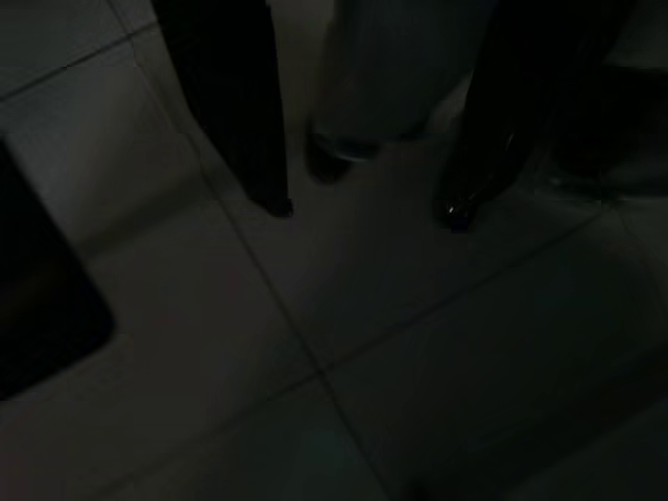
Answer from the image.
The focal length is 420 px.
far object pixel (524, 259) vs pixel (135, 26): pixel (524, 259)
pixel (309, 171) depth: 66 cm
viewer distance to pixel (236, 216): 66 cm
depth to pixel (490, 217): 71 cm
pixel (414, 320) distance to camera: 71 cm
depth reading for pixel (115, 330): 67 cm
straight-line distance pixel (524, 259) to pixel (414, 320): 22 cm
